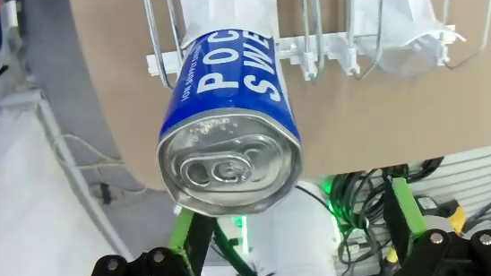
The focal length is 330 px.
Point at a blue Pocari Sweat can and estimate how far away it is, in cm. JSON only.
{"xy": [230, 148], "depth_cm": 10.7}
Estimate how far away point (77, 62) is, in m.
1.153
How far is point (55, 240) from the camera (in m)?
1.184
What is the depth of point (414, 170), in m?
0.533
